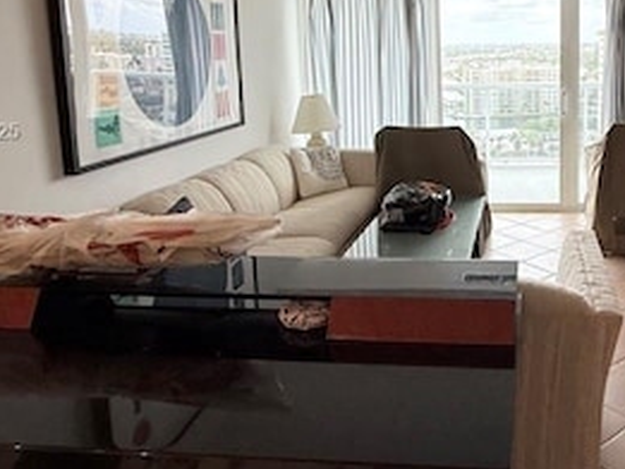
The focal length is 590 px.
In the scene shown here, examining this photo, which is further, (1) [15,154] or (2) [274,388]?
(1) [15,154]

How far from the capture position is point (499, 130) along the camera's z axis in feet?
15.7

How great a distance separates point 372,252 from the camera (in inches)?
118

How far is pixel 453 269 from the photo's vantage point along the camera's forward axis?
164cm

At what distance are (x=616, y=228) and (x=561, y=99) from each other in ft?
4.65

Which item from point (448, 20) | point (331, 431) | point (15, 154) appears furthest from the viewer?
point (448, 20)

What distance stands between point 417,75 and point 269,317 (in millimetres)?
3581

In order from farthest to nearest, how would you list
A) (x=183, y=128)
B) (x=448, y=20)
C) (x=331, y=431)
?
1. (x=448, y=20)
2. (x=183, y=128)
3. (x=331, y=431)

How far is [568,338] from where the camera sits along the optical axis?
166 centimetres

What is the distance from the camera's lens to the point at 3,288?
1864 mm

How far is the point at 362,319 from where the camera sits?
1.49 metres

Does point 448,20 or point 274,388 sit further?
point 448,20

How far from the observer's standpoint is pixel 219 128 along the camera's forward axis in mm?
3806

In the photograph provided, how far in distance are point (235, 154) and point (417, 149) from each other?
1206 millimetres

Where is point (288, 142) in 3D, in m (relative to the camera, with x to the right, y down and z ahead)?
(-0.12, -0.76, 4.83)

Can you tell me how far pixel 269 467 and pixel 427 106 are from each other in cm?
409

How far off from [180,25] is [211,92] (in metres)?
0.47

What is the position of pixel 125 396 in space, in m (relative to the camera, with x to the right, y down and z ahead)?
(-0.34, 0.31, 1.45)

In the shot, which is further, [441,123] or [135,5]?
[441,123]

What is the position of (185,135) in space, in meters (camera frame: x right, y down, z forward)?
(-0.62, -0.58, 3.49)

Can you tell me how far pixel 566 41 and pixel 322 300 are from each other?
375cm

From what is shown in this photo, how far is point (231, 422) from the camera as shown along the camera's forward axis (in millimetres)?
1280

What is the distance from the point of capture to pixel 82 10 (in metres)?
2.69
